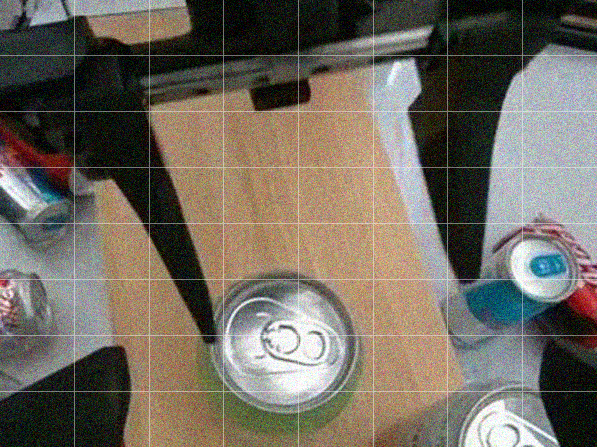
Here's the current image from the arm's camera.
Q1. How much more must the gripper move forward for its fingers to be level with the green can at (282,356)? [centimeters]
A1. 8.3

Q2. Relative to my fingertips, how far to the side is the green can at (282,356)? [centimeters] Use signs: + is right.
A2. -1.1

